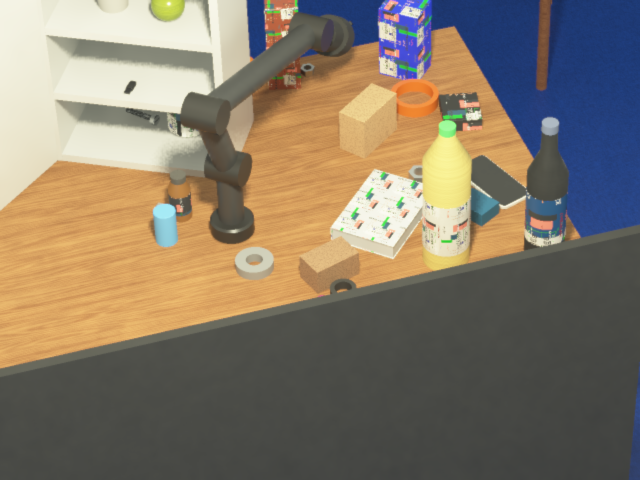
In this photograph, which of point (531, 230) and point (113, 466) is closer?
point (113, 466)

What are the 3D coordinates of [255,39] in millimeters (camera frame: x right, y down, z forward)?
(-173, -539, 5889)

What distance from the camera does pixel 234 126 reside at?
13.955 ft

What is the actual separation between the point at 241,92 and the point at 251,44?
1941 millimetres

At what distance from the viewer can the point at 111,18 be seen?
4.140 meters

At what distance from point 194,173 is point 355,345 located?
699 mm

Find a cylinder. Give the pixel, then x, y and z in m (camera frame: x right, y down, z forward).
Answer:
(165, 225), at (-0.289, -0.027, 4.095)

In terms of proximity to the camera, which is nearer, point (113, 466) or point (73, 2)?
point (113, 466)

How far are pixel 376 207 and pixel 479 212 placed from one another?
19.5 centimetres

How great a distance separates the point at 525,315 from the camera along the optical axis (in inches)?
150.03

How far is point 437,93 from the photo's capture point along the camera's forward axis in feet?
14.516

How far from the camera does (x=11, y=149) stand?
13.719ft

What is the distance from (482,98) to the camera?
4447 mm

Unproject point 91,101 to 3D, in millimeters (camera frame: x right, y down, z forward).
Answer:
(-440, -267, 4218)

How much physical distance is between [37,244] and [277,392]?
0.658 m

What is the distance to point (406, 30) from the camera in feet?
14.482

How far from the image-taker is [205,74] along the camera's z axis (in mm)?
4253

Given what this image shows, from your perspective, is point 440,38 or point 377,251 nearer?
point 377,251
